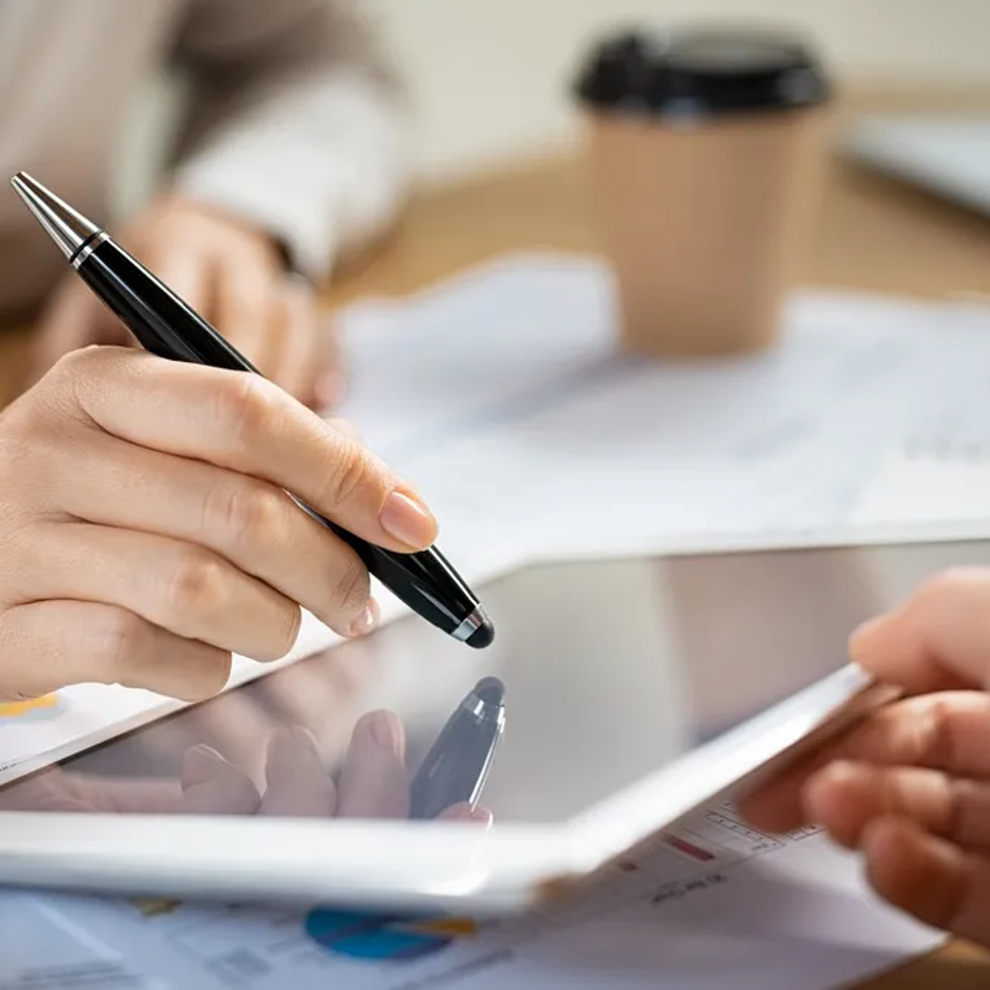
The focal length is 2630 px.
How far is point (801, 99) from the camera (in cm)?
80.8
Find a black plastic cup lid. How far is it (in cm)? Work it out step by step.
Position in the image: (701, 72)
Edges: (580, 77), (822, 71)
Apparent size = √((822 − 580)² + (77 − 71)²) = 242 px
Physical size ≈ 7.5 cm
Distance = focal length × physical size ÷ apparent size = 2630 × 7.5 ÷ 242 = 81.5 cm
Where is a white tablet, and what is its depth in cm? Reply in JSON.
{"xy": [470, 735], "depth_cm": 54.7}
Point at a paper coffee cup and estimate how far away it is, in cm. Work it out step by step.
Position in the image: (703, 181)
Edges: (700, 352), (707, 28)
Apparent size = √((707 − 700)² + (352 − 28)²) = 324 px
Physical size ≈ 10.1 cm
Distance = focal length × physical size ÷ apparent size = 2630 × 10.1 ÷ 324 = 82.0 cm
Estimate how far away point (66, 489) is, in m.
0.563
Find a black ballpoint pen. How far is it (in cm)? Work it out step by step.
Position in the image: (216, 352)
Edges: (15, 176), (487, 646)
Apparent size = √((487 − 15)² + (646 − 176)²) = 666 px
Physical size ≈ 14.3 cm
Distance = focal length × physical size ÷ apparent size = 2630 × 14.3 ÷ 666 = 56.5 cm
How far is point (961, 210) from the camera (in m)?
1.052
